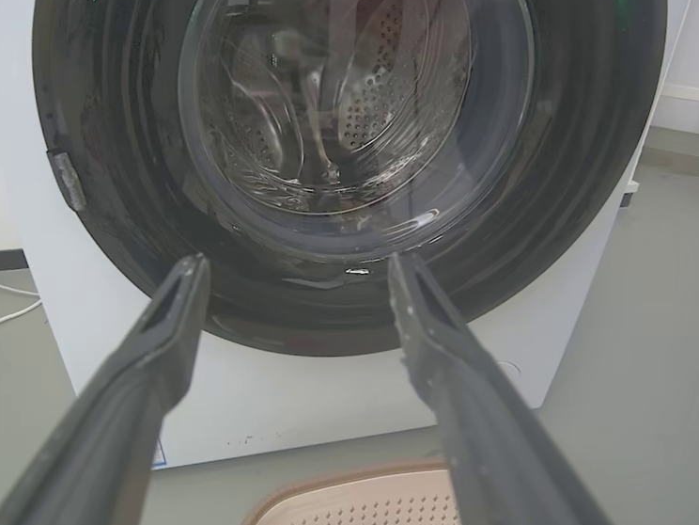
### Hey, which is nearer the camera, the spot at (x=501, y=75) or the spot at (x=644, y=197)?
spot at (x=501, y=75)

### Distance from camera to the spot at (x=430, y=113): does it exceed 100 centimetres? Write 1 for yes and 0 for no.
0

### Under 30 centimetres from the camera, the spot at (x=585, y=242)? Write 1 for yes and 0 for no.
0

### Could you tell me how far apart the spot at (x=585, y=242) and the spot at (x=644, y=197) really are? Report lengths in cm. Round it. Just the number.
97

